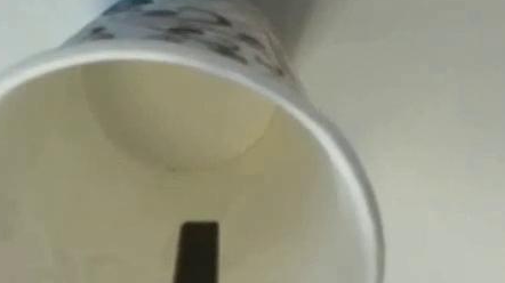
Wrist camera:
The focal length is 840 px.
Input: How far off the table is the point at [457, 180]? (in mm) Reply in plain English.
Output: Its height is 0 millimetres.
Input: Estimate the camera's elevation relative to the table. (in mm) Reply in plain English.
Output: It's 247 millimetres up.
